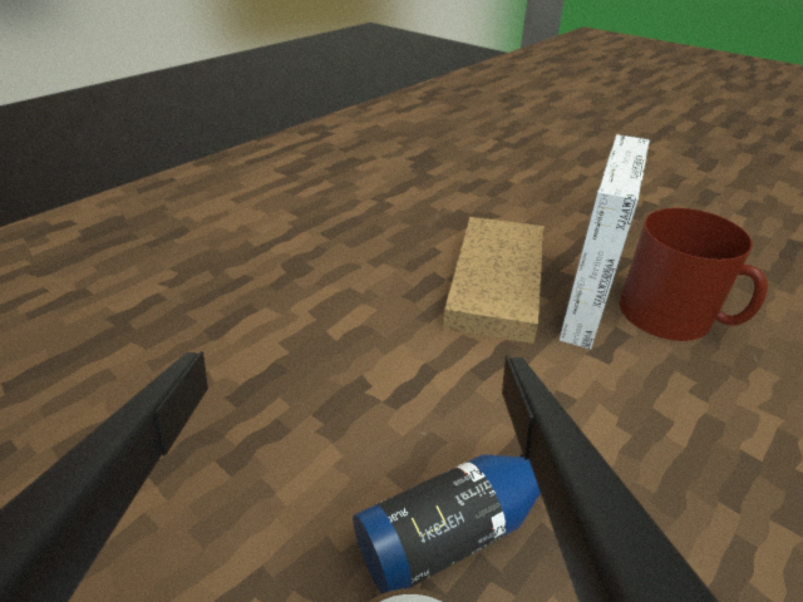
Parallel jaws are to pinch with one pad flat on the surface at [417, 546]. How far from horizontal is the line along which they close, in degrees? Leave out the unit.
50
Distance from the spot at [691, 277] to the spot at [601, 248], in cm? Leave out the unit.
9.9
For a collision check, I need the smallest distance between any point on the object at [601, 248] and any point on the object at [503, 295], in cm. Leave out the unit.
2.4
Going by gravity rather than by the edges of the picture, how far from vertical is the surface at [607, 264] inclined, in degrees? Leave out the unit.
0
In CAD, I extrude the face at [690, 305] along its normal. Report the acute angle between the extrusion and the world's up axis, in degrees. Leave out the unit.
89
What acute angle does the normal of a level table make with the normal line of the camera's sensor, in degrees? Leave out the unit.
51
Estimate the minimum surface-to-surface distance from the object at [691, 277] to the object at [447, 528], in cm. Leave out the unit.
21.6
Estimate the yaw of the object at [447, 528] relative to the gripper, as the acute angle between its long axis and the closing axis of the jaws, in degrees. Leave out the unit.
28
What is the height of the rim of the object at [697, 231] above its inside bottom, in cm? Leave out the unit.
9.4
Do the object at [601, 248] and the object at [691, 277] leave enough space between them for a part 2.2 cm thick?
no
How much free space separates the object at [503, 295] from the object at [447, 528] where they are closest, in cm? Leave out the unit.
14.4
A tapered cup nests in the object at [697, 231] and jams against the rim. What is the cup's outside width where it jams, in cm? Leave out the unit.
9.0
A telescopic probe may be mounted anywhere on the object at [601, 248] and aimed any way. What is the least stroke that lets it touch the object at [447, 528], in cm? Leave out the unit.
15.6
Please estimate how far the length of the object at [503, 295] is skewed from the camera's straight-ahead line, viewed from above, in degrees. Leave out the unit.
13
